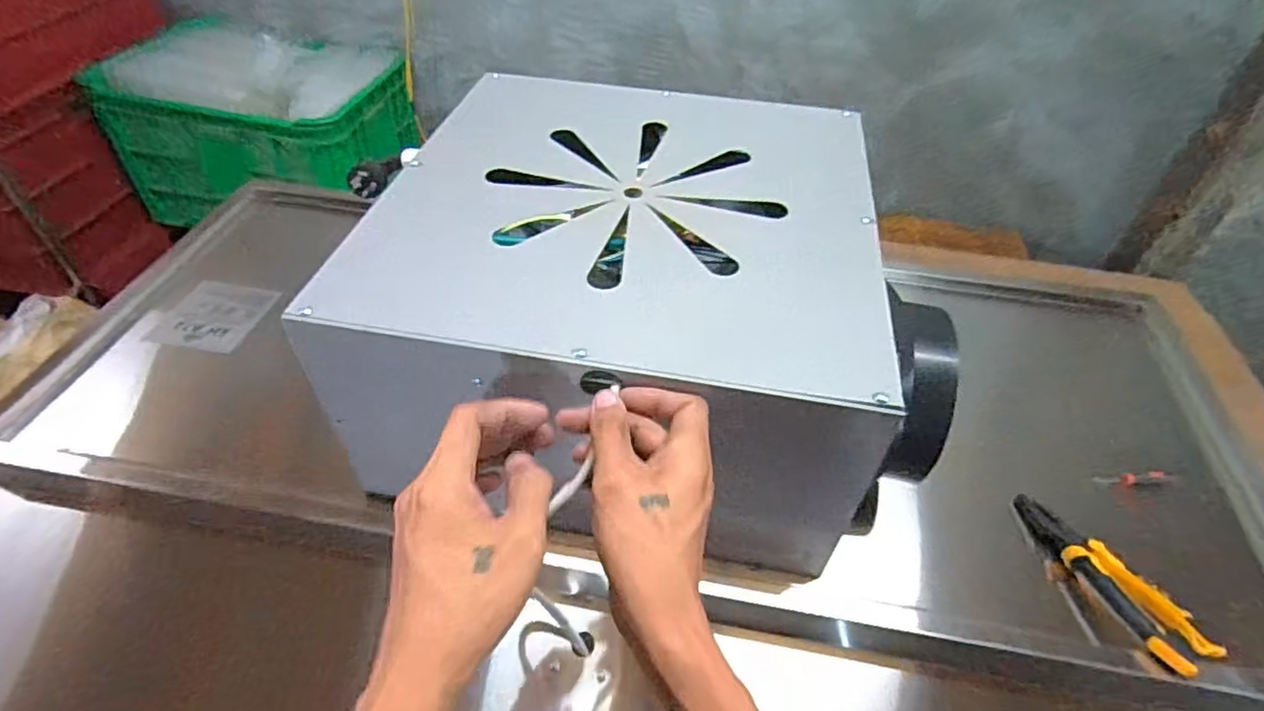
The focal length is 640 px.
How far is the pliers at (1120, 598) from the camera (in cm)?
52.6
